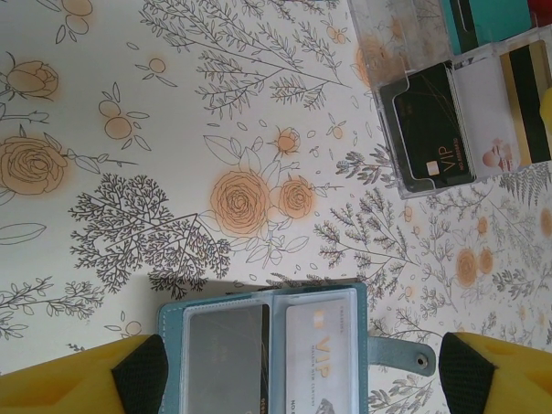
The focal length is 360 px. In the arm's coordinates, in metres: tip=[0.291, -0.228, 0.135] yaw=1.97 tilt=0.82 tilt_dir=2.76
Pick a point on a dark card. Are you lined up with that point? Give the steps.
Dark card: at (427, 109)
Going straight down, the gripper lands at: (177, 307)
Error right in the image ≈ 0.184 m
Error up in the image ≈ 0.135 m
Image right, in the arm's axes = (cos(yaw), sin(yaw)) = (cos(1.97), sin(1.97)) = (-0.389, 0.921)
Image up, in the arm's axes = (-sin(yaw), cos(yaw)) = (-0.921, -0.389)
Move = error right * image right + error up * image up = 0.184 * (-0.389, 0.921) + 0.135 * (-0.921, -0.389) = (-0.196, 0.117) m
Target = tip + move = (0.291, -0.228) + (-0.196, 0.117) = (0.095, -0.111) m
Distance to move = sqrt((-0.196)^2 + 0.117^2) = 0.228 m
Lined up (within 0.02 m)? 0.228 >= 0.02, so no
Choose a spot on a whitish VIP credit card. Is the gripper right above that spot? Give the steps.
Whitish VIP credit card: at (317, 326)
Going straight down, the gripper lands at: (177, 307)
Error right in the image ≈ 0.094 m
Error up in the image ≈ -0.022 m
Image right, in the arm's axes = (cos(yaw), sin(yaw)) = (cos(1.97), sin(1.97)) = (-0.389, 0.921)
Image up, in the arm's axes = (-sin(yaw), cos(yaw)) = (-0.921, -0.389)
Move = error right * image right + error up * image up = 0.094 * (-0.389, 0.921) + (-0.022) * (-0.921, -0.389) = (-0.016, 0.095) m
Target = tip + move = (0.291, -0.228) + (-0.016, 0.095) = (0.275, -0.133) m
Distance to move = sqrt((-0.016)^2 + 0.095^2) = 0.096 m
Lined up (within 0.02 m)? 0.096 >= 0.02, so no
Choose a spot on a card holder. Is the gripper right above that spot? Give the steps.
Card holder: at (267, 365)
Going straight down, the gripper lands at: (177, 307)
Error right in the image ≈ 0.056 m
Error up in the image ≈ -0.040 m
Image right, in the arm's axes = (cos(yaw), sin(yaw)) = (cos(1.97), sin(1.97)) = (-0.389, 0.921)
Image up, in the arm's axes = (-sin(yaw), cos(yaw)) = (-0.921, -0.389)
Move = error right * image right + error up * image up = 0.056 * (-0.389, 0.921) + (-0.040) * (-0.921, -0.389) = (0.015, 0.067) m
Target = tip + move = (0.291, -0.228) + (0.015, 0.067) = (0.306, -0.161) m
Distance to move = sqrt(0.015^2 + 0.067^2) = 0.069 m
Lined up (within 0.02 m)? 0.069 >= 0.02, so no
